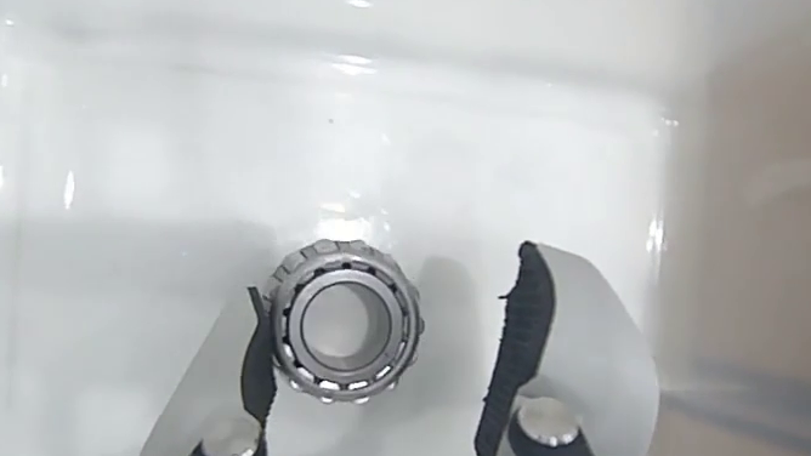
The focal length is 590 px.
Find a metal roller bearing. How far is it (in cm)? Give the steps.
Position in the image: (347, 324)
Endpoints: (347, 241), (347, 400)
Span in the image = 400 - 241 = 159 px
True span ~ 3.4 cm
Distance from the camera = focal length * true span / span in the image = 590 * 3.4 / 159 = 12.6 cm
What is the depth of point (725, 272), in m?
0.14
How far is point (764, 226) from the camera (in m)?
0.13
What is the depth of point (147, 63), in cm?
13.3
